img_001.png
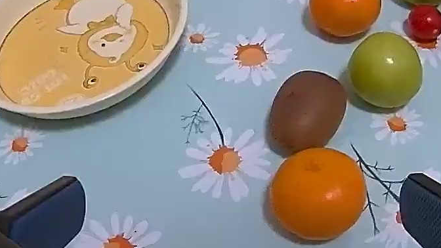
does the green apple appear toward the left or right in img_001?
Right
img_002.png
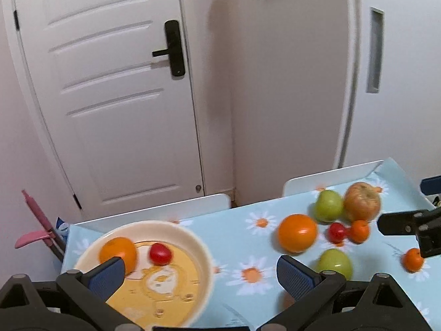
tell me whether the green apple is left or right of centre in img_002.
Right
